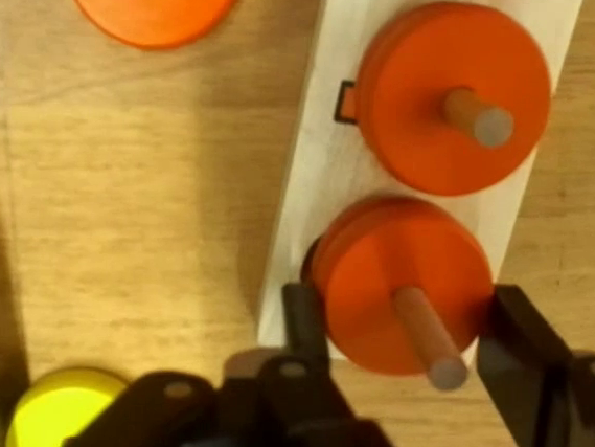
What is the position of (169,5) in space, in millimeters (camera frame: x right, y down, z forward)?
(-27, -46, 163)

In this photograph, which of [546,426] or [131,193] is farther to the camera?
[131,193]

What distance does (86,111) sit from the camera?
177 millimetres

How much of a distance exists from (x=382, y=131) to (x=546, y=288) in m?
0.074

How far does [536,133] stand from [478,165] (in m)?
0.013

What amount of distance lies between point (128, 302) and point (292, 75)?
2.73 inches

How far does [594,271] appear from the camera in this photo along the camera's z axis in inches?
7.91

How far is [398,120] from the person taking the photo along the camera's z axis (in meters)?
0.155

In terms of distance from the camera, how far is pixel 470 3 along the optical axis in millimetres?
154

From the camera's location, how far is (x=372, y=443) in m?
0.099

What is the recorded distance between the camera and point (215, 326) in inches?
7.71

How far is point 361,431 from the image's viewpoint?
0.333 feet

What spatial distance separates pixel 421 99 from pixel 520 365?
5.5 cm

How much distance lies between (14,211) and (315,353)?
0.295 feet

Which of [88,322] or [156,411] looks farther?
[88,322]

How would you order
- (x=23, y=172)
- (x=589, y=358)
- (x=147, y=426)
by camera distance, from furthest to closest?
(x=23, y=172) > (x=589, y=358) > (x=147, y=426)

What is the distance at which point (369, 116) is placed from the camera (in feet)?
0.516

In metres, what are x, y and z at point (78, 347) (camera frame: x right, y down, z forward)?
(-0.056, 0.032, 0.194)

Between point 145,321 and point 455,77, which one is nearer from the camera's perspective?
point 455,77

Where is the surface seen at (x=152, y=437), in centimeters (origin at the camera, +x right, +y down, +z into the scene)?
(-2.0, 3.0, 10.6)

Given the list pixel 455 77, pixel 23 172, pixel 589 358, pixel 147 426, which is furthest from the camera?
pixel 23 172

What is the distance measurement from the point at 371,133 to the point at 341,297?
3.5 cm

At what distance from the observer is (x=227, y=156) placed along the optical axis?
0.183m
